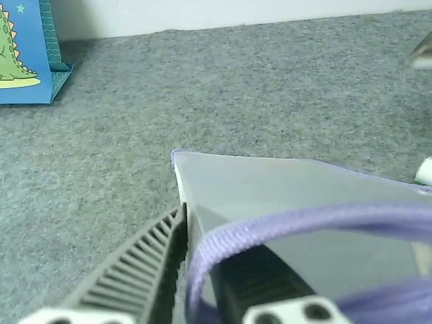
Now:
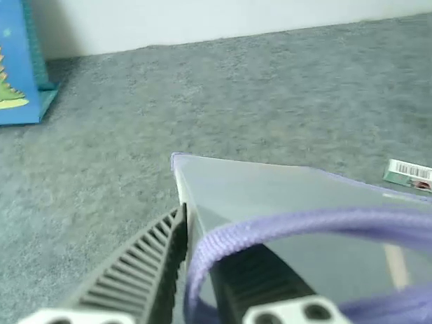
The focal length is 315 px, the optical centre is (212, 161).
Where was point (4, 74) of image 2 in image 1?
[17, 52]
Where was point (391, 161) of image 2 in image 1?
[424, 160]
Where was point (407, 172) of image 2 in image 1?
out of view
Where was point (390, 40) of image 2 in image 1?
[423, 34]
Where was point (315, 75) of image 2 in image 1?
[342, 67]
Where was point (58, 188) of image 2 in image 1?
[66, 172]
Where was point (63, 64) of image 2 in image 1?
[78, 45]
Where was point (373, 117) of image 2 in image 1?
[404, 113]
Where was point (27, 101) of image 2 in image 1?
[39, 81]
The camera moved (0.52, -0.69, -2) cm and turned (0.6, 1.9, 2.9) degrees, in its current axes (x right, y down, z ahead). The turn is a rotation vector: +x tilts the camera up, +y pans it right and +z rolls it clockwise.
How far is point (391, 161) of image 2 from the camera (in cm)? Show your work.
Same point in image 1: (424, 160)
Lens distortion: small
Corrected for the turn = (424, 160) rotated by (-0.6, -1.9, -2.9) degrees = (409, 153)
Disparity in x = 409 - 391 = 18 px
Pixels from centre = 409 - 212 = 197 px
Depth = (focal length · move right - pixels from centre · move ahead) / disparity = (315 · 0.52 - 197 · (-2)) / 18 = (163.8 - (-394)) / 18 = 557.8 / 18 = 31.0 cm
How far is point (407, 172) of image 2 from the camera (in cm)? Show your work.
Same point in image 1: out of view, so can't triangulate
Estimated depth ≈ 30.9 cm
